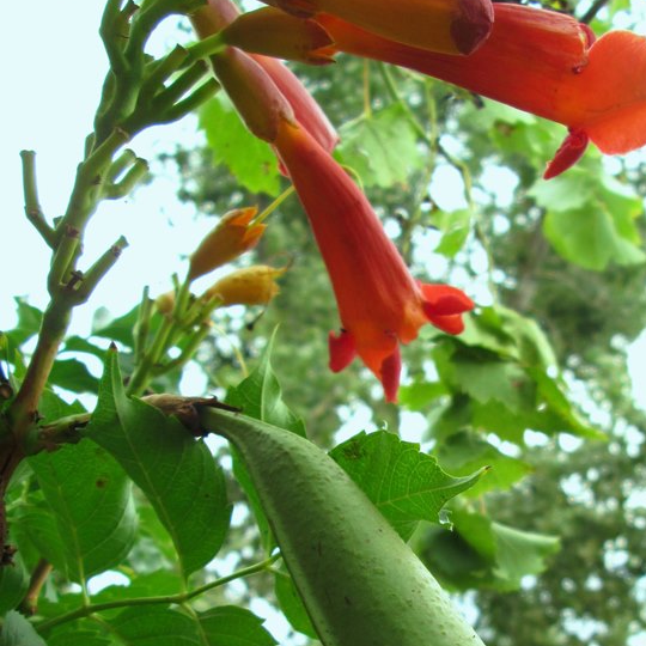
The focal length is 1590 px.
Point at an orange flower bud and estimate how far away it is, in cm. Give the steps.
Location: (280, 36)
Edge pixels: (226, 26), (335, 47)
Size in pixels = √((335 − 226)² + (47 − 26)²) = 111 px
True size ≈ 2.0 cm
Distance from the camera = focal length × true size / size in pixels = 1590 × 2.0 / 111 = 28.6 cm
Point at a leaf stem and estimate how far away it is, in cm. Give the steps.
Location: (157, 597)
Edge pixels: (37, 628), (279, 556)
Size in pixels = √((279 − 37)² + (628 − 556)²) = 252 px
True size ≈ 4.9 cm
Distance from the camera = focal length × true size / size in pixels = 1590 × 4.9 / 252 = 30.9 cm
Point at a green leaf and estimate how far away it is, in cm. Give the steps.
Location: (165, 469)
Edge pixels: (103, 378), (218, 550)
Size in pixels = √((218 − 103)² + (550 − 378)²) = 207 px
True size ≈ 3.7 cm
Distance from the camera = focal length × true size / size in pixels = 1590 × 3.7 / 207 = 28.4 cm
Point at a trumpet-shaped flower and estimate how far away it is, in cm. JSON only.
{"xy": [546, 75], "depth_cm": 30.1}
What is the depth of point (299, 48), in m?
0.286
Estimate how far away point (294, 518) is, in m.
0.257
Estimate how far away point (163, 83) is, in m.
0.290
